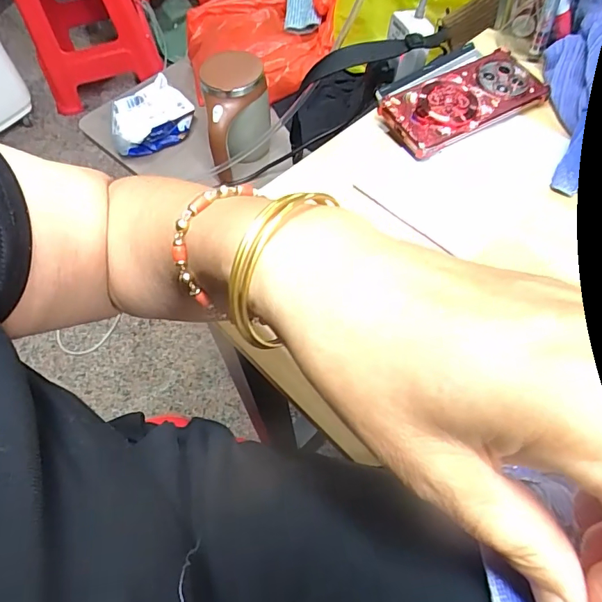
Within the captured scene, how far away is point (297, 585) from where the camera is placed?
0.193 metres

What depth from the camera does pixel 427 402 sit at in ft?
0.341

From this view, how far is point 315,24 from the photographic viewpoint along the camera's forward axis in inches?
29.87

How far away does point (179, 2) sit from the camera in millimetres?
1976

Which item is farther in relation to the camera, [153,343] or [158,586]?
[153,343]

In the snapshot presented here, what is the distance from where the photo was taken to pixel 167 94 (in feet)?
2.347

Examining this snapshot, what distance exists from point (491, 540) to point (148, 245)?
185 mm

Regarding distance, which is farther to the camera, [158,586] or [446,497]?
[158,586]

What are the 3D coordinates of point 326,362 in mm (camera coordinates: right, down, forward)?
(7, 16, 120)

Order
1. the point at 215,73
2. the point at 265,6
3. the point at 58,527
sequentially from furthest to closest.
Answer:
the point at 265,6
the point at 215,73
the point at 58,527

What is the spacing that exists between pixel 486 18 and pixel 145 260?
0.600 metres

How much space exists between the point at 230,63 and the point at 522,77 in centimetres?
36.2

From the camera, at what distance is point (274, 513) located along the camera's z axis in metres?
0.230

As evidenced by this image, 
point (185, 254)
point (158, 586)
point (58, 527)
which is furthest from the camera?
point (185, 254)

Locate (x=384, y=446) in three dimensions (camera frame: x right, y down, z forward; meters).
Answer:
(0.022, 0.038, 0.117)

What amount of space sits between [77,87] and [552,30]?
5.358 feet

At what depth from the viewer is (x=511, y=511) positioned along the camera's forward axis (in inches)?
4.48

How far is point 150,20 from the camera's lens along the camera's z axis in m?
1.700

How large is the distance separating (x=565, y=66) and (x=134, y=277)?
1.596ft

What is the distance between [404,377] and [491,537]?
50mm

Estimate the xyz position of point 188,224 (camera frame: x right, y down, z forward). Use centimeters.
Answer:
(-4.8, -3.3, 19.2)

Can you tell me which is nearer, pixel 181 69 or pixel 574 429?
pixel 574 429

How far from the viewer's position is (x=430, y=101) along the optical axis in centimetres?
44.3
